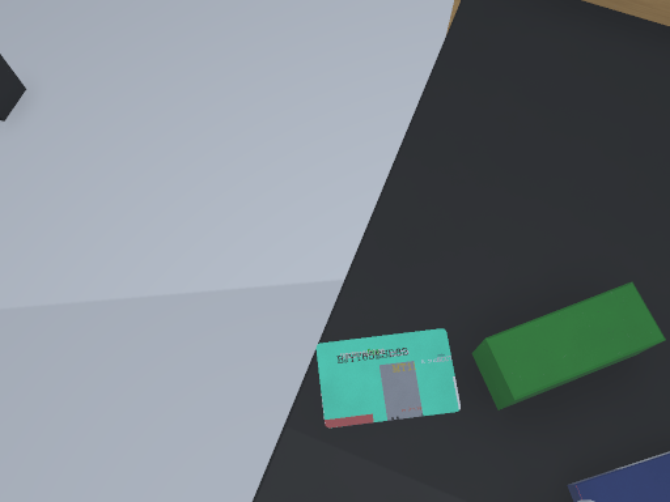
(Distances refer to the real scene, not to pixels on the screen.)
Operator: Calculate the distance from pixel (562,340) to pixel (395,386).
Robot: 10.5 centimetres.
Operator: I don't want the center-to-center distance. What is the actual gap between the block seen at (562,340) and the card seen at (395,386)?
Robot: 1.3 centimetres.
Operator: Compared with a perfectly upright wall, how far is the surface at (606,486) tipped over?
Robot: 90°.
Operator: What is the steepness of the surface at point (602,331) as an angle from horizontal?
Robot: 0°.
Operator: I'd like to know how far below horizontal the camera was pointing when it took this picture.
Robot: 69°.
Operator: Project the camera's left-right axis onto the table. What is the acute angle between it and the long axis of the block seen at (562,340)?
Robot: 21°.
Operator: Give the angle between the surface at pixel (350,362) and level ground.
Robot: 0°.
